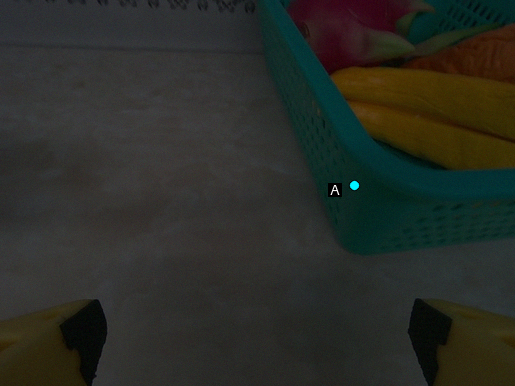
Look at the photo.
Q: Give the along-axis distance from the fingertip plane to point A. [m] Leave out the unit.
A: 0.077
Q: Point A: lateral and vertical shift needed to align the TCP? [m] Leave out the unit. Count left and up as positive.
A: -0.048, +0.008
